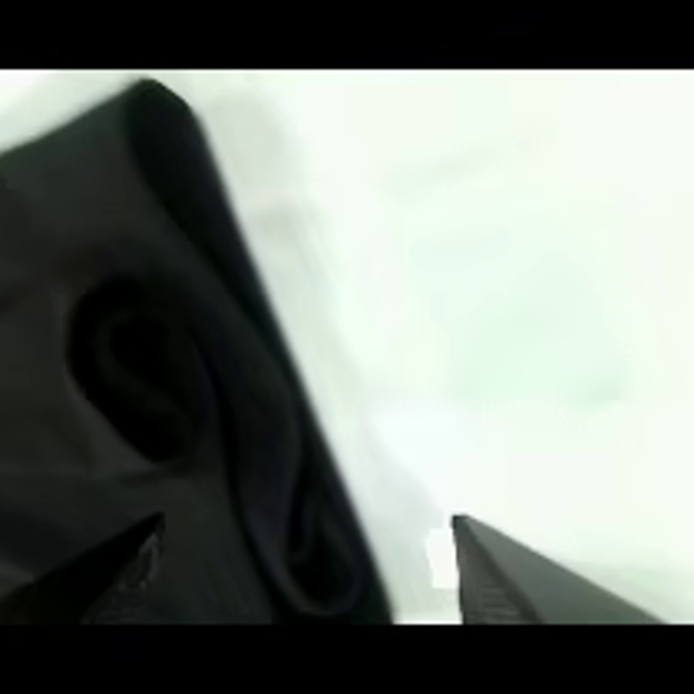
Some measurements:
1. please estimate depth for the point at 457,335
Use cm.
17.4 cm
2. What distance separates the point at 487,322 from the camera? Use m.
0.169 m
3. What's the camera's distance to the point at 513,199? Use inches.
6.1 in
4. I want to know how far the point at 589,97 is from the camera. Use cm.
13.9 cm
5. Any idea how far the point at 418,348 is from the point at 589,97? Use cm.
6.6 cm
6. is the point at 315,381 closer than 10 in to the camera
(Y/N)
Y
